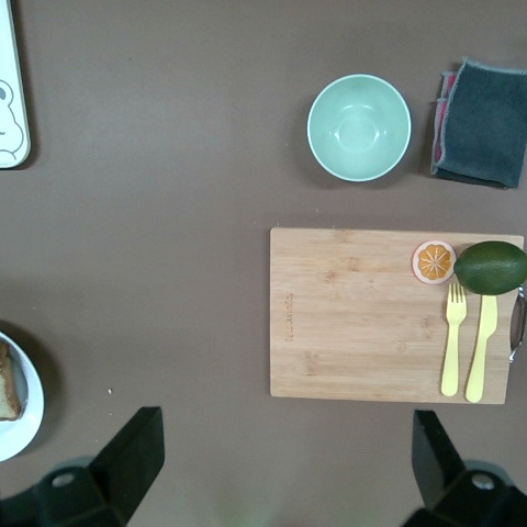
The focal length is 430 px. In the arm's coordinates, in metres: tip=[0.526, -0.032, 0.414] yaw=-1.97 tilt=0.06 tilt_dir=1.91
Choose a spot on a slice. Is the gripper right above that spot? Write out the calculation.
Slice: pixel (435, 257)
Going straight down, the gripper lands at: (322, 262)
Error right in the picture ≈ 0.146 m
Error up in the picture ≈ 0.007 m
Picture right, in the arm's axes = (cos(yaw), sin(yaw)) = (cos(-1.97), sin(-1.97)) = (-0.389, -0.921)
Picture up, in the arm's axes = (-sin(yaw), cos(yaw)) = (0.921, -0.389)
Move = error right * picture right + error up * picture up = 0.146 * (-0.389, -0.921) + 0.007 * (0.921, -0.389) = (-0.050, -0.137) m
Target = tip + move = (0.526, -0.032) + (-0.050, -0.137) = (0.476, -0.169) m
Distance to move = sqrt((-0.050)^2 + (-0.137)^2) = 0.146 m
Lined up (within 0.02 m)? 0.146 >= 0.02, so no
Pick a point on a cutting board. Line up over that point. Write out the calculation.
Cutting board: pixel (359, 328)
Going straight down, the gripper lands at: (322, 262)
Error right in the picture ≈ 0.049 m
Error up in the picture ≈ -0.090 m
Picture right, in the arm's axes = (cos(yaw), sin(yaw)) = (cos(-1.97), sin(-1.97)) = (-0.389, -0.921)
Picture up, in the arm's axes = (-sin(yaw), cos(yaw)) = (0.921, -0.389)
Move = error right * picture right + error up * picture up = 0.049 * (-0.389, -0.921) + (-0.090) * (0.921, -0.389) = (-0.102, -0.010) m
Target = tip + move = (0.526, -0.032) + (-0.102, -0.010) = (0.424, -0.042) m
Distance to move = sqrt((-0.102)^2 + (-0.010)^2) = 0.102 m
Already lined up (within 0.02 m)? 0.102 >= 0.02, so no
